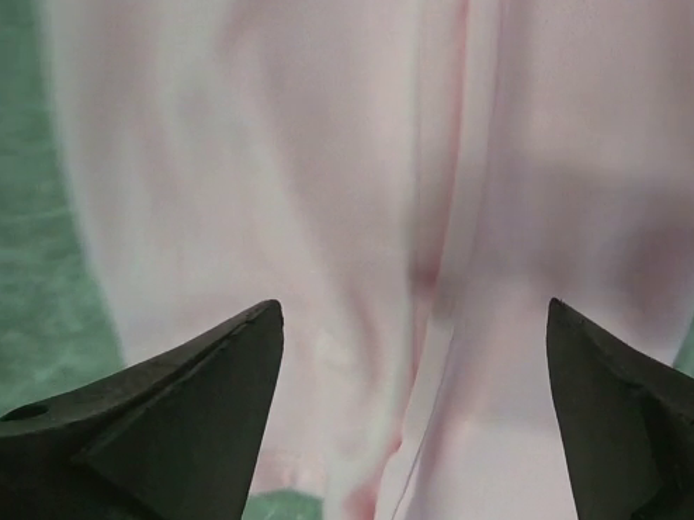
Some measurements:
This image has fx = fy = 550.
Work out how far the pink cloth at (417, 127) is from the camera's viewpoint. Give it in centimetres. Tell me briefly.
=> The depth is 16.4 cm.
